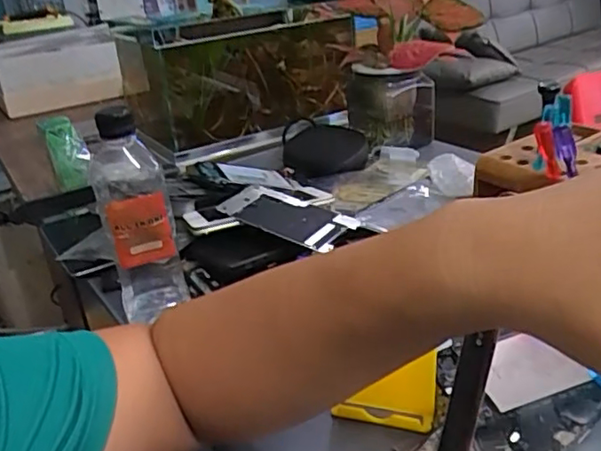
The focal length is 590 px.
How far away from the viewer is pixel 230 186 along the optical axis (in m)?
0.665

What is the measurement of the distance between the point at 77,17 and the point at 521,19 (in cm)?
186.2

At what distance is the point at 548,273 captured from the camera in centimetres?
20.3

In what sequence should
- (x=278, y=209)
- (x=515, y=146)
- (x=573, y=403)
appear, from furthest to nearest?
(x=278, y=209) → (x=515, y=146) → (x=573, y=403)

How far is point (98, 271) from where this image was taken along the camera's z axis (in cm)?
61.5

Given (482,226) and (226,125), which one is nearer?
(482,226)

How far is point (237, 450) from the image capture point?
401 mm

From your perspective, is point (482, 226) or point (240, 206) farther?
point (240, 206)

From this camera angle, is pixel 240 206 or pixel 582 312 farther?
pixel 240 206

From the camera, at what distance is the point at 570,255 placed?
200mm

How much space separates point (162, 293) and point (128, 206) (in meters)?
0.115

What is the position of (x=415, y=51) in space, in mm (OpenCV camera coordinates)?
(155, -235, 799)

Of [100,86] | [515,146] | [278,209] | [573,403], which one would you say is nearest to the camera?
[573,403]

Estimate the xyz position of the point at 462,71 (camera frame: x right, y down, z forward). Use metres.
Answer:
(0.582, -0.555, 2.140)

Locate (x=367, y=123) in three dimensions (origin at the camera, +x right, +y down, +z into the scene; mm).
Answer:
(102, -154, 898)

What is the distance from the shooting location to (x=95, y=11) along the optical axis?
1.744 m

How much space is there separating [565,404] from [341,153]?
458 mm

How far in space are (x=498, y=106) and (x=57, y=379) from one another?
2.314 meters

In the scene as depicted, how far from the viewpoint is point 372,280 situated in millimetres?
255

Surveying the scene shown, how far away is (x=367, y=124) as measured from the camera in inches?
35.40

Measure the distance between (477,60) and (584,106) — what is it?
146.1 centimetres

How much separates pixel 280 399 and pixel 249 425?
4.1cm

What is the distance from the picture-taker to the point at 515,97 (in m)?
2.227
